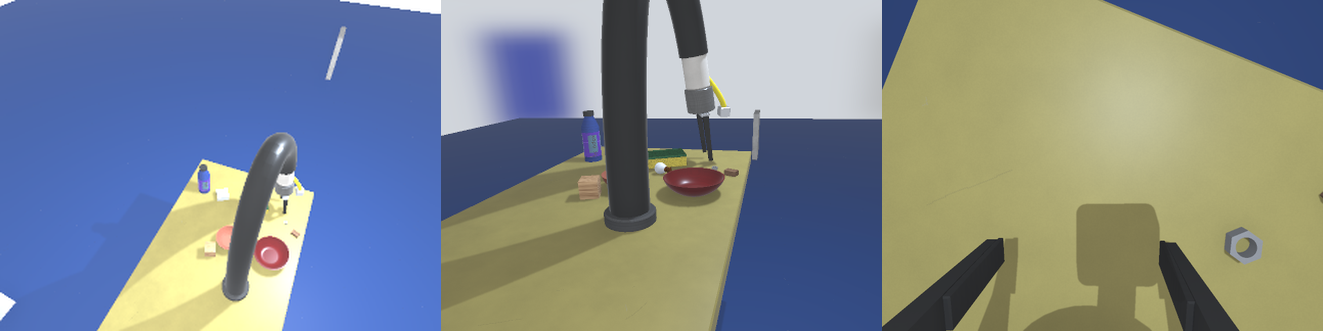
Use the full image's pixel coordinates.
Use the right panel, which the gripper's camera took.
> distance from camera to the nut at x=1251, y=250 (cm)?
11.4 cm.
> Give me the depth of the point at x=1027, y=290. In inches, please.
5.0 in.
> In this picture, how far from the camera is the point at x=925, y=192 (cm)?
13.0 cm.
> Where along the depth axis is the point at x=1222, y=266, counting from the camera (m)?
0.118 m.
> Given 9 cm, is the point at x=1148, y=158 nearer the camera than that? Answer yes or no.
No.
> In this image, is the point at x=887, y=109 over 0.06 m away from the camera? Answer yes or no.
Yes.
